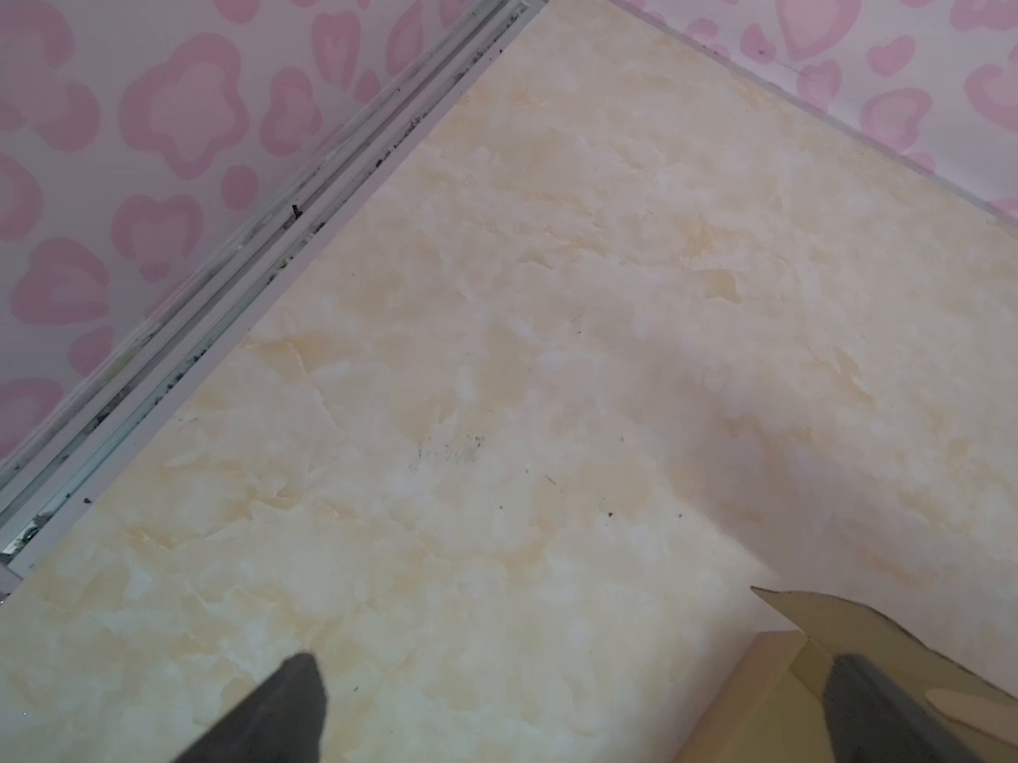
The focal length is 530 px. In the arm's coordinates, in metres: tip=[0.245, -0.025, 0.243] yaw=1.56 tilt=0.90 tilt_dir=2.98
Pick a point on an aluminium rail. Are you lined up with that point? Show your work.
Aluminium rail: pixel (294, 237)
Spot straight below the gripper: (500, 647)
Offset right in the image ≈ -0.167 m
Offset up in the image ≈ 0.261 m
Image right, in the arm's axes = (cos(yaw), sin(yaw)) = (cos(1.56), sin(1.56)) = (0.011, 1.000)
Image up, in the arm's axes = (-sin(yaw), cos(yaw)) = (-1.000, 0.011)
Move = offset right × image right + offset up × image up = -0.167 × (0.011, 1.000) + 0.261 × (-1.000, 0.011) = (-0.263, -0.164) m
New position = tip + move = (0.245, -0.025) + (-0.263, -0.164) = (-0.018, -0.189) m
Length of the move = √((-0.263)² + (-0.164)²) = 0.310 m
Lined up (within 0.02 m)? 0.310 ≥ 0.02, so no
